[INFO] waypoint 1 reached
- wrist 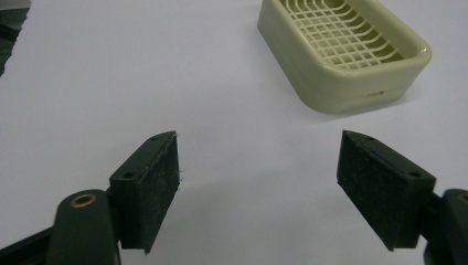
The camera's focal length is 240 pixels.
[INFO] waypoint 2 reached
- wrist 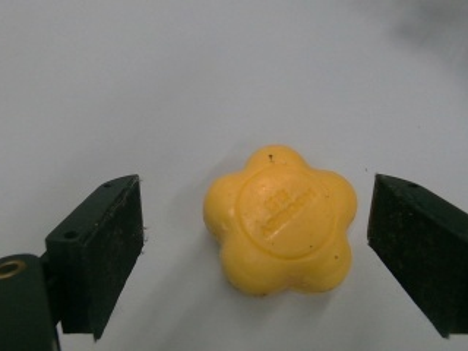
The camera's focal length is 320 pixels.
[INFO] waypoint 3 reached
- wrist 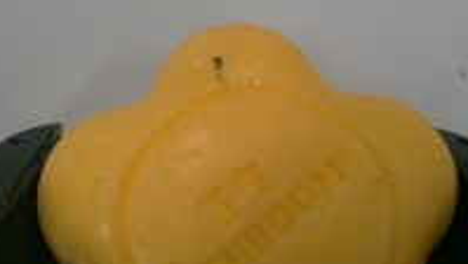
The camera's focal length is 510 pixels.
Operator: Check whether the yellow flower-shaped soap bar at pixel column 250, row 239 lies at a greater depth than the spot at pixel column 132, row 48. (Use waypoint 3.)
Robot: Nope.
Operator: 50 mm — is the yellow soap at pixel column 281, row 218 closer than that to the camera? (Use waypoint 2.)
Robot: Nope.
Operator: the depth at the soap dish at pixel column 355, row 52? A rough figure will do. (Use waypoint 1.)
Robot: 174 mm.
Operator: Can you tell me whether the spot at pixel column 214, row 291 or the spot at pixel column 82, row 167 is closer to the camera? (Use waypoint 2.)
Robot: The spot at pixel column 214, row 291.
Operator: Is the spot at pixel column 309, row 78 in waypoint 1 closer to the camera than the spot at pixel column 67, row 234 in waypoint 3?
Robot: Nope.
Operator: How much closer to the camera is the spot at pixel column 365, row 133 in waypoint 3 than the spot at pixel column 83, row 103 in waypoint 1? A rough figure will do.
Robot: 82 mm.
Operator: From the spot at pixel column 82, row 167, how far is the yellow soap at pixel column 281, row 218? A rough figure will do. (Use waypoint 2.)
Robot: 111 mm.
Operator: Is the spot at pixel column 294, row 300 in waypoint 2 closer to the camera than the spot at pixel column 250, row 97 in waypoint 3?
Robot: Nope.
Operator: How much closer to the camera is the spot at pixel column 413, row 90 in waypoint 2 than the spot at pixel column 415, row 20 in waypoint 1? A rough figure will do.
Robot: 41 mm.
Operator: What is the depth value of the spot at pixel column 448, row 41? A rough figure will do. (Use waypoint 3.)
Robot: 119 mm.
